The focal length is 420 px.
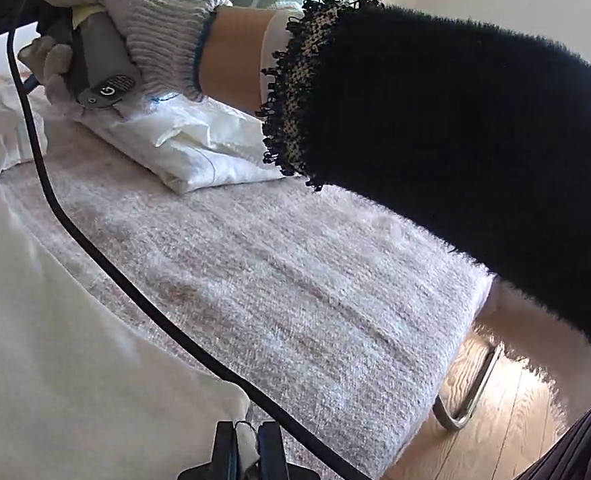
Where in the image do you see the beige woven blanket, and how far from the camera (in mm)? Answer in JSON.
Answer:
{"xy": [290, 297], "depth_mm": 213}

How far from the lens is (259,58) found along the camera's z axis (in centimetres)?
17.1

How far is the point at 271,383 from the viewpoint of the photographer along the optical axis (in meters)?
0.161

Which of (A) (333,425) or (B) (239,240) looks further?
(B) (239,240)

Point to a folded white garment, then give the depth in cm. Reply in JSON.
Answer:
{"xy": [189, 143], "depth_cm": 28.1}

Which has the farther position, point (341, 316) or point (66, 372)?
point (341, 316)

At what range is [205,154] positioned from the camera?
279 mm

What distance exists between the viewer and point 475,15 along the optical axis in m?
1.194

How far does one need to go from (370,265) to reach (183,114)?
6.79 inches

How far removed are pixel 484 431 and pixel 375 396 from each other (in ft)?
2.376

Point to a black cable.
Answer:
[144,305]

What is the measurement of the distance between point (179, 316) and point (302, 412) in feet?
0.223

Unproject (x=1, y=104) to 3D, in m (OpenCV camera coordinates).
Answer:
(-0.255, -0.139, 0.292)

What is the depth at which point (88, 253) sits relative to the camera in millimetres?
186

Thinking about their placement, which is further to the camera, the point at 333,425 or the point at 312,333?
the point at 312,333

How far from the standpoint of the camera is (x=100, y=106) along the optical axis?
20.7 centimetres

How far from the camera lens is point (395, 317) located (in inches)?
9.47

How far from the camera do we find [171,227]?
8.95 inches

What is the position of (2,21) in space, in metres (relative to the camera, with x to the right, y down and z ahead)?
(-0.206, -0.181, 0.223)

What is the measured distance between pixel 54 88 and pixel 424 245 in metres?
0.305
